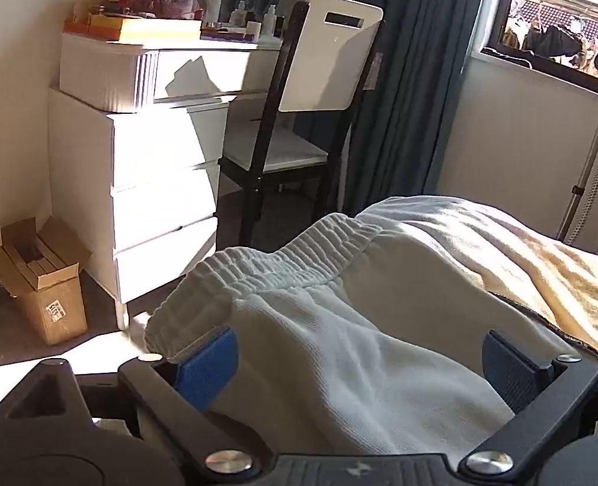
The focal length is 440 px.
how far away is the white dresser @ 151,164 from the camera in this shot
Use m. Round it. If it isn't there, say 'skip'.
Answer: around 0.99 m
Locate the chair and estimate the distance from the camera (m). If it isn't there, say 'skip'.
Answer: 305,105, 1.24 m
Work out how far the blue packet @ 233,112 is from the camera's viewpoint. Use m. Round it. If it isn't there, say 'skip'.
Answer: skip
